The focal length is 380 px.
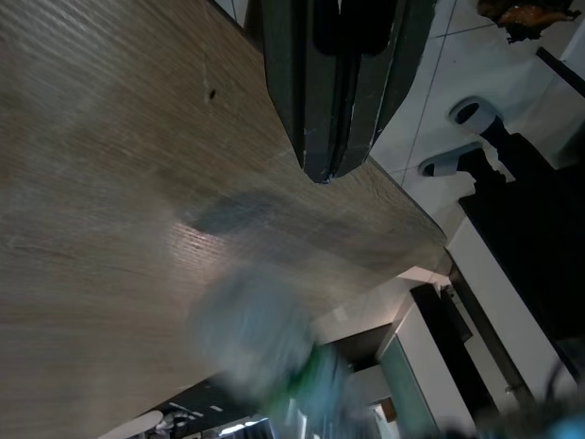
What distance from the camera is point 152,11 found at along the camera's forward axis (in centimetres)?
11.3

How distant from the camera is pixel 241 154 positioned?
17.0cm

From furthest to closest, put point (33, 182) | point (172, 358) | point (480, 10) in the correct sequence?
point (480, 10), point (172, 358), point (33, 182)

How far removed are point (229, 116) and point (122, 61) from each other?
0.143 feet

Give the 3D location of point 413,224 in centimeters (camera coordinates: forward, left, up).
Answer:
(27.6, -8.9, -0.3)

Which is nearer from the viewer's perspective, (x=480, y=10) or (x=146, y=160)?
(x=146, y=160)

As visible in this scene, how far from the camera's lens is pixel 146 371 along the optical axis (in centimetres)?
37.9

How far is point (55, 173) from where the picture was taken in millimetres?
150

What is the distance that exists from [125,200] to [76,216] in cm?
2.4

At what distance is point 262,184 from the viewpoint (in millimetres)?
191

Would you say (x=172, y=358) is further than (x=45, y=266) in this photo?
Yes

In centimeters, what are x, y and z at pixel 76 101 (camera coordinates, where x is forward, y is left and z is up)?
(12.8, 7.3, 4.0)

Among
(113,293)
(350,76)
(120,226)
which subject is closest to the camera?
(350,76)

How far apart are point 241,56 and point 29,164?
0.296ft

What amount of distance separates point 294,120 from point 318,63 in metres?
0.014

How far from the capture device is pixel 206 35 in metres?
0.124

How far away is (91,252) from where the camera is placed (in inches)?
7.76

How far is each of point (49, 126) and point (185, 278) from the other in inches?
5.31

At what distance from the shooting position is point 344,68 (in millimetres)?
70

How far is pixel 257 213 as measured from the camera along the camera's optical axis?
0.210 metres

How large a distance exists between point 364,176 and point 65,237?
15.6 cm

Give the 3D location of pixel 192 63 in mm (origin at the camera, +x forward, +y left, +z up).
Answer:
(130, 34, 53)

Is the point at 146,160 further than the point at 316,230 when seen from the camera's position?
No
